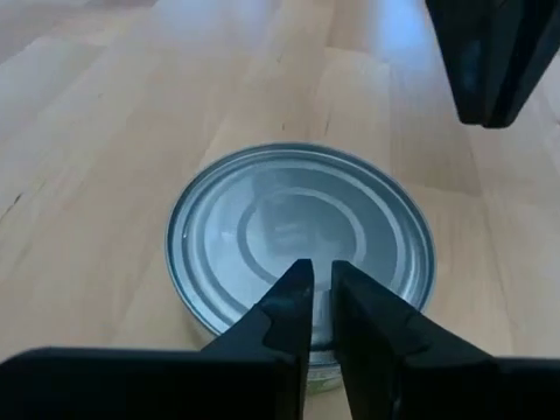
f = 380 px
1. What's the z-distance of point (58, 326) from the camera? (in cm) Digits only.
12.4
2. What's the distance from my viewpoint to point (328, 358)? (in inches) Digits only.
3.5
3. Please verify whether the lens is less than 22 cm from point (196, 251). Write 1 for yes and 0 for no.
1
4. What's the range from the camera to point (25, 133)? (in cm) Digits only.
18.1
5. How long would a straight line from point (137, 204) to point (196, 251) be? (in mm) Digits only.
64
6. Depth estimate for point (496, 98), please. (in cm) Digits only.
13.1
